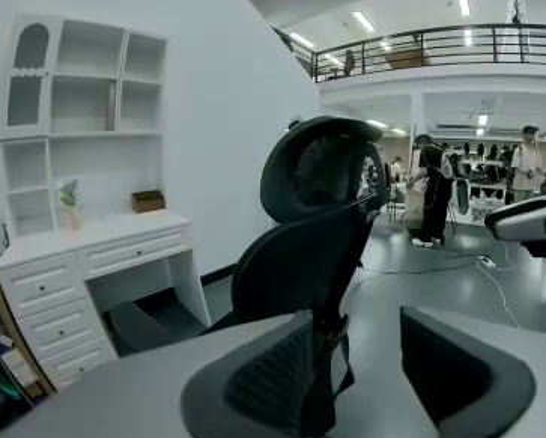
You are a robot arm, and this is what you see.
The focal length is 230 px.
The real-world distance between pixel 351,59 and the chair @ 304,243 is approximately 571.1 cm.
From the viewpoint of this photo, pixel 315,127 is 31.3 cm away.
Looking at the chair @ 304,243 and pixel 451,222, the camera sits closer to the chair @ 304,243.
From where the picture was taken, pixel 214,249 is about 214.3 cm away.
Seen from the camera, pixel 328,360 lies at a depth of 51.4 cm.
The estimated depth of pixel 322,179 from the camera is 36.7 cm.
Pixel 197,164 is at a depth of 185.6 cm.
